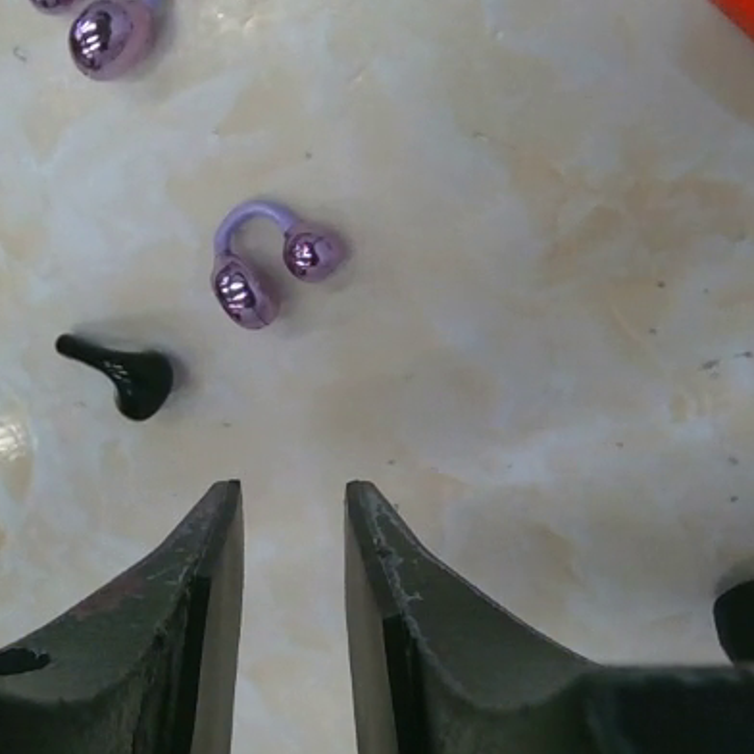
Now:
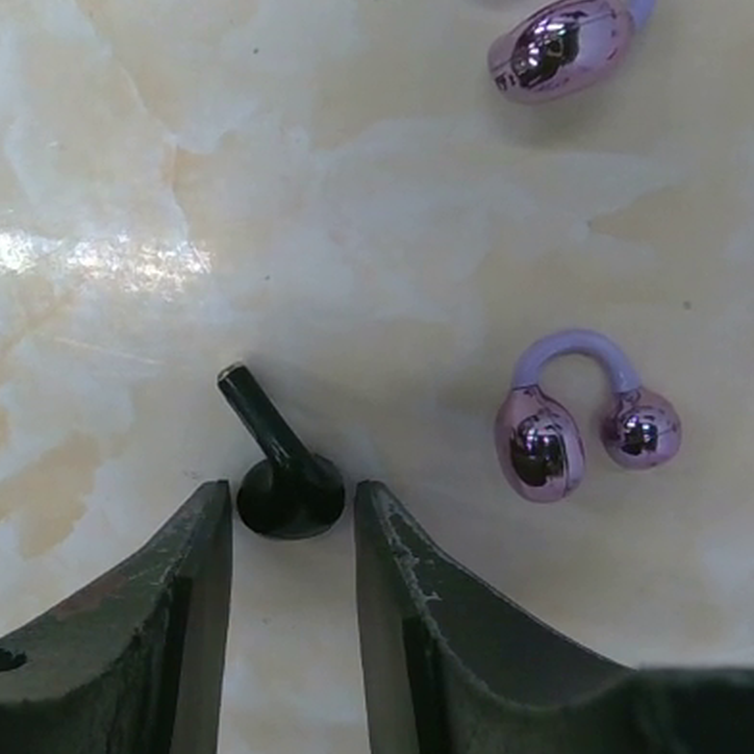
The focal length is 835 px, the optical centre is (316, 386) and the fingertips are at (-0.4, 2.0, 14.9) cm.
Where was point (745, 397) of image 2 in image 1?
[383, 199]
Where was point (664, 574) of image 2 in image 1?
[415, 358]
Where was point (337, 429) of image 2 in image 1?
[148, 342]
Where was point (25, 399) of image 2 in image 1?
out of view
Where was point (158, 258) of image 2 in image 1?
out of view
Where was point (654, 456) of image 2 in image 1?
[319, 268]
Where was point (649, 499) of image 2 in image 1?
[365, 302]
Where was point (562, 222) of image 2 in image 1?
[199, 138]
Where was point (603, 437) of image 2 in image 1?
[289, 267]
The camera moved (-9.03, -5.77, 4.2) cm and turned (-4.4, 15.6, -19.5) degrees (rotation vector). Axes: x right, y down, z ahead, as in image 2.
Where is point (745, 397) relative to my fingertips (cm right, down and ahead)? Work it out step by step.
In image 1: (383, 199)
Lens distortion: small
Without the rotation = (383, 199) rotated by (4.4, -15.6, 19.5) degrees = (229, 125)
Shift in x = 229 − 745 = -516 px
Pixels from centre = 229 − 316 = -87 px
Depth = (focal length × move right − pixels from centre × move ahead) / shift = (835 × (-9.03) − (-87) × 4.2) / (-516) = (-7540.05 − (-365.4)) / (-516) = -7174.65 / (-516) = 13.9 cm
Right of the camera = (x − centre x) × depth / focal length = (745 − 316) × 13.9 / 835 = 7.1 cm
Down from the camera = (y − centre y) × depth / focal length = (397 − 386) × 13.9 / 835 = 0.2 cm
From the fingertips = (right, down, depth) − fingertips = (7.1, 0.2, 13.9) − (-0.4, 2.0, 14.9) = (7.5, -1.8, -1.0) cm
Is that point where the fingertips would close? no
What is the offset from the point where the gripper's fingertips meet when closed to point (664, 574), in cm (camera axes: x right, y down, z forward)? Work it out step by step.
In image 1: (415, 358)
Lens distortion: small
Without the rotation = (415, 358) rotated by (4.4, -15.6, 19.5) degrees = (205, 290)
Shift in x = 205 − 664 = -459 px
Pixels from centre = 205 − 316 = -111 px
Depth = (focal length × move right − pixels from centre × move ahead) / shift = (835 × (-9.03) − (-111) × 4.2) / (-459) = (-7540.05 − (-466.2)) / (-459) = -7073.85 / (-459) = 15.4 cm
Right of the camera = (x − centre x) × depth / focal length = (664 − 316) × 15.4 / 835 = 6.4 cm
Down from the camera = (y − centre y) × depth / focal length = (574 − 386) × 15.4 / 835 = 3.5 cm
From the fingertips = (right, down, depth) − fingertips = (6.4, 3.5, 15.4) − (-0.4, 2.0, 14.9) = (6.8, 1.5, 0.5) cm
Is that point where the fingertips would close? no
